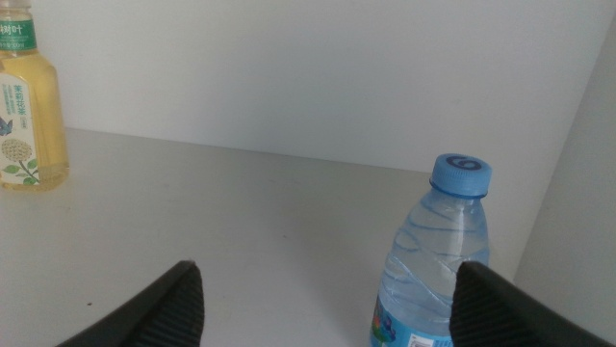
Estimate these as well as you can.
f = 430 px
Input: position of the pale-yellow tea bottle wrt camera, x right, y down, z forward, units inches?
Output: (-11.2, -1.3, 17.9)
